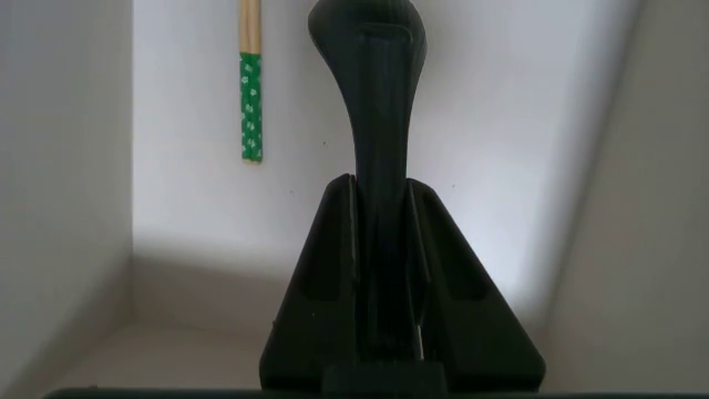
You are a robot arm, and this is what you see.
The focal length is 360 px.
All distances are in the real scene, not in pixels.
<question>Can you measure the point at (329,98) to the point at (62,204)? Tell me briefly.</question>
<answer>17.8 cm or so.</answer>
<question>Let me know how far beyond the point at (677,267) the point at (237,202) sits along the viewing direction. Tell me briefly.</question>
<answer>About 9.6 cm.</answer>
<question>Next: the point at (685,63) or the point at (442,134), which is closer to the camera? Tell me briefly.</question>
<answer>Should be the point at (685,63).</answer>
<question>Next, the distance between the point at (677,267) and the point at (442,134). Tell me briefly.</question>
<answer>Straight line: 14.8 cm.</answer>
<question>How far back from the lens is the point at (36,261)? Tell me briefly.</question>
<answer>About 20.5 cm from the camera.</answer>
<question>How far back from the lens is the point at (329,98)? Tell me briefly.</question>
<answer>Close to 25.1 cm.</answer>
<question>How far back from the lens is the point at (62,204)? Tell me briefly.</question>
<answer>It's about 21.6 cm away.</answer>
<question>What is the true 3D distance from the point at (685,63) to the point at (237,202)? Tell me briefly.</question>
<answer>Just about 28.5 cm.</answer>
